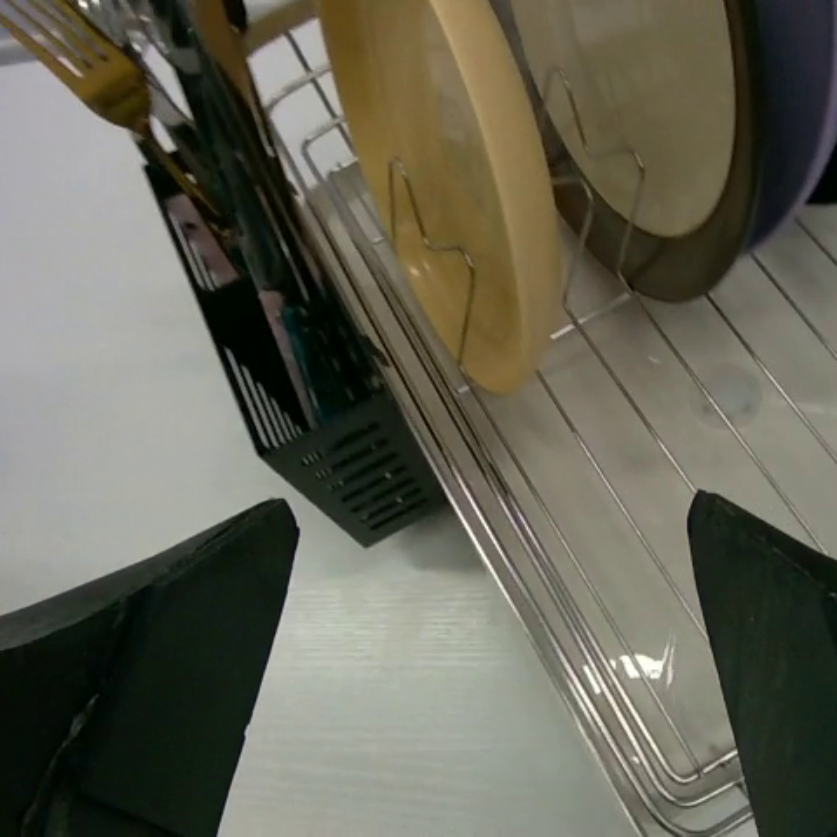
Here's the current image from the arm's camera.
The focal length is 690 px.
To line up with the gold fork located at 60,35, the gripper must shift left.
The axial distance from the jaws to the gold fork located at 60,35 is 0.183 metres.
